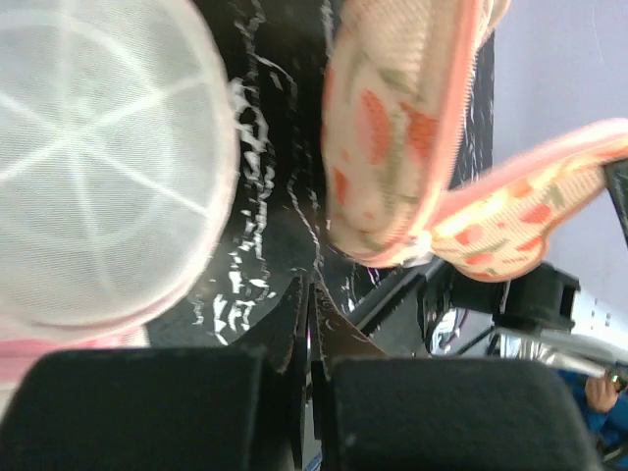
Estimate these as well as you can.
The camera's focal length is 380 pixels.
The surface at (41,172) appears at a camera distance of 14.0 cm.
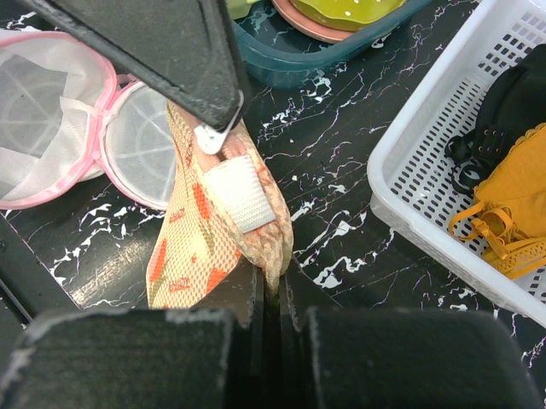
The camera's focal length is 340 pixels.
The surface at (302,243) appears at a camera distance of 36.8 cm.
